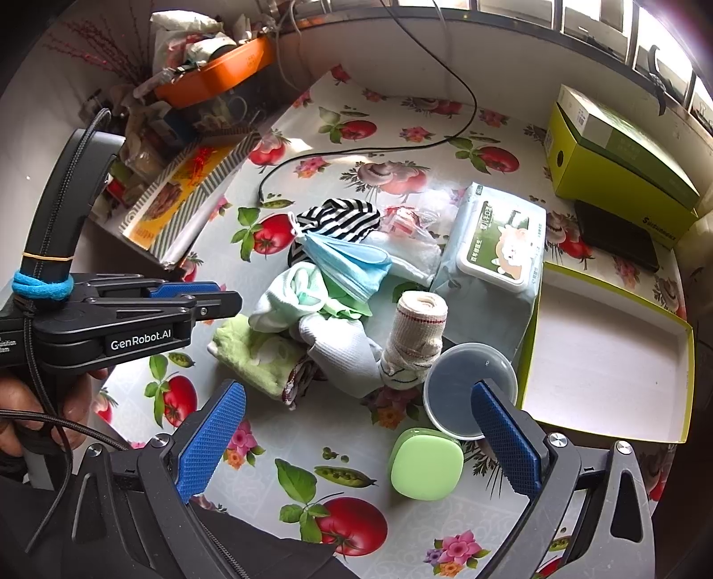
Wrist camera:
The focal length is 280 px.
estimated depth of point (147,180): 49.0 centimeters
point (415,406) depth from viewpoint: 23.1 centimeters
closer one (point (533,230), point (207,155)): Point (533,230)
depth at point (208,155): 50.2 centimeters
point (232,399) camera distance: 9.7 centimeters
point (129,220) camera distance: 45.5 centimeters
